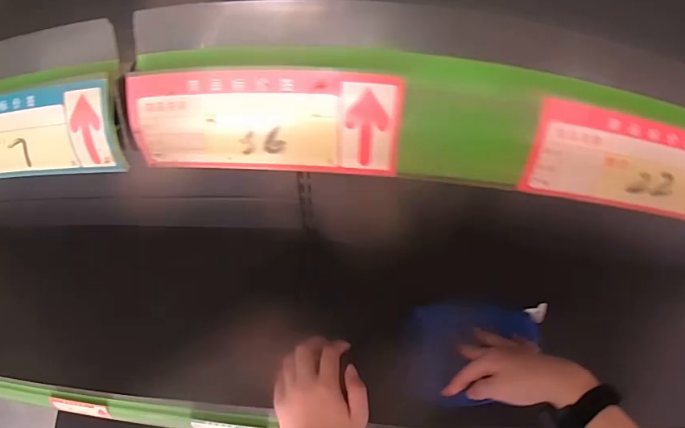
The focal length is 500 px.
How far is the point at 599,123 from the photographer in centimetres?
14.1

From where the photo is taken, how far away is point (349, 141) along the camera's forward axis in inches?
6.24

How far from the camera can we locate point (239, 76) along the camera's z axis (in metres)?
0.149

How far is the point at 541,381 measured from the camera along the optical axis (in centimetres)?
39.6

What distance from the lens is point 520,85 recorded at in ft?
0.455

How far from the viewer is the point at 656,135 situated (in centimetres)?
13.8

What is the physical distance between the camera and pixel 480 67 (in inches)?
5.40

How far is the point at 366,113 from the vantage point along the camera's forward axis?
0.151 m

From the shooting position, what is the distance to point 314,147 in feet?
0.532

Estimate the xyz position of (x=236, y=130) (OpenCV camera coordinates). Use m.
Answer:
(-0.035, -0.028, 0.159)
